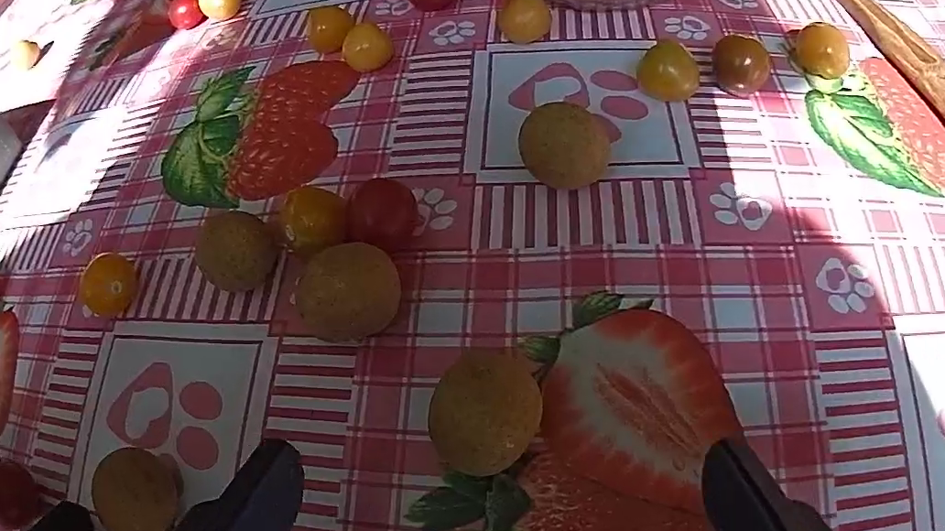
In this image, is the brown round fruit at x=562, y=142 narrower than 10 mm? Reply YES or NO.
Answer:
NO.
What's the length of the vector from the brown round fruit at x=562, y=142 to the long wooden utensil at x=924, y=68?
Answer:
About 172 mm.
